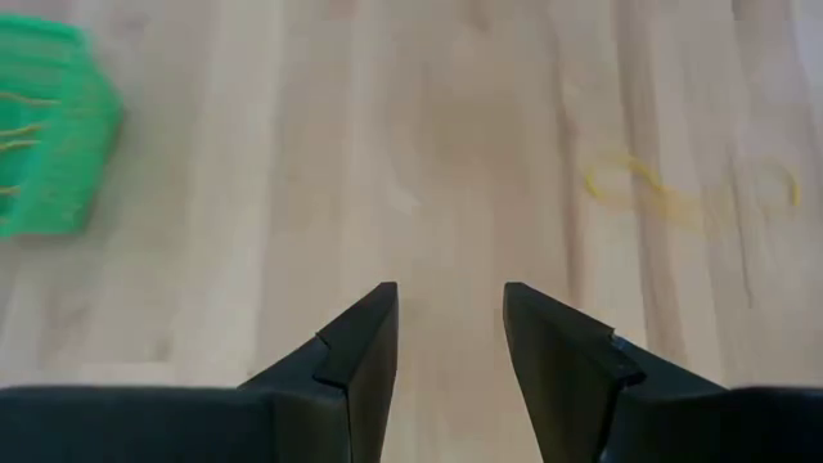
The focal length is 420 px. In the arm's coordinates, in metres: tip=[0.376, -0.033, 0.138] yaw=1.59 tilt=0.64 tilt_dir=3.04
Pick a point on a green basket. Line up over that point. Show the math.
Green basket: pixel (55, 142)
Spot straight below the gripper: (412, 335)
Gap right in the picture: about -0.181 m
Gap up in the picture: about 0.091 m
Picture right, in the arm's axes = (cos(yaw), sin(yaw)) = (cos(1.59), sin(1.59)) = (-0.019, 1.000)
Picture up, in the arm's axes = (-sin(yaw), cos(yaw)) = (-1.000, -0.019)
Move = gap right * picture right + gap up * picture up = -0.181 * (-0.019, 1.000) + 0.091 * (-1.000, -0.019) = (-0.088, -0.183) m
Target = tip + move = (0.376, -0.033) + (-0.088, -0.183) = (0.288, -0.216) m
Length of the move = sqrt((-0.088)^2 + (-0.183)^2) = 0.203 m
Lined up to begin with (within 0.02 m)? 0.203 >= 0.02, so no
